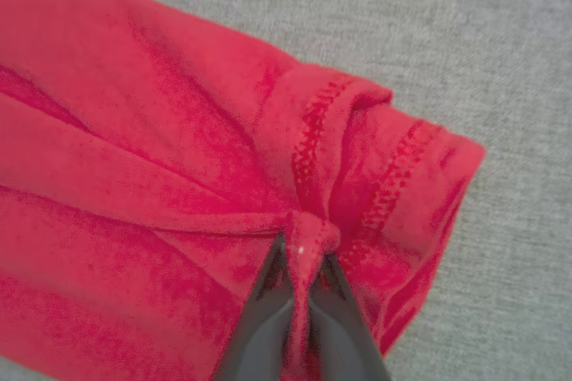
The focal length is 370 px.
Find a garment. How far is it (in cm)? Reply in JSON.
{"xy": [73, 147], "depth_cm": 11.4}
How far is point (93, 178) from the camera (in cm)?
11.2
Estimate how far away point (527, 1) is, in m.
0.110
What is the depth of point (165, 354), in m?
0.113
